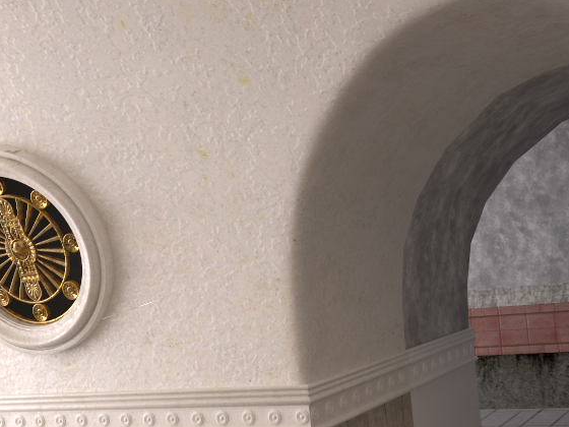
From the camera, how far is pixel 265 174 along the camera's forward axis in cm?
438

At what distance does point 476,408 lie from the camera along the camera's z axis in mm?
6620

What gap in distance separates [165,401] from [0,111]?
175cm

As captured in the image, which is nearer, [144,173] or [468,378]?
[144,173]

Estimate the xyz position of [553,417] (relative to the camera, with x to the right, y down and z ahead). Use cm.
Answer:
(277, 210, 900)

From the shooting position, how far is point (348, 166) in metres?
4.56

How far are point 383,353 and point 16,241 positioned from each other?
7.21 feet

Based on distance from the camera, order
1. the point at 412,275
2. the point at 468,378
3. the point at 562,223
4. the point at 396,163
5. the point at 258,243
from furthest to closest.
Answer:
1. the point at 562,223
2. the point at 468,378
3. the point at 412,275
4. the point at 396,163
5. the point at 258,243

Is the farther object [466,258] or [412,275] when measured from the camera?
[466,258]

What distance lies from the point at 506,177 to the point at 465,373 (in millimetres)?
5790

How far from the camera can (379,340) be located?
5.31 meters

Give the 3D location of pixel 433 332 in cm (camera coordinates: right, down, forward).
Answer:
(101, 81, 606)

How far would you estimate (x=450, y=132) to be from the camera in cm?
532

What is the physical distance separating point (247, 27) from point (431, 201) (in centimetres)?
224

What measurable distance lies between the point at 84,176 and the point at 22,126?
1.33ft

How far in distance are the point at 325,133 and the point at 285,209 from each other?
17.9 inches

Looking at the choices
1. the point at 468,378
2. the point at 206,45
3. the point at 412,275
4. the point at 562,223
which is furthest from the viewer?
the point at 562,223

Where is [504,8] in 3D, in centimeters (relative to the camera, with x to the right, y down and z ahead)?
(94, -88, 384)

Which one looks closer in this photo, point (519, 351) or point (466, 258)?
point (466, 258)

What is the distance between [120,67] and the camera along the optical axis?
442cm

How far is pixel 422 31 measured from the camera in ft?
12.6

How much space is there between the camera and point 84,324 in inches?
202

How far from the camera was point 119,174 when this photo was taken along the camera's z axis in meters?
4.77
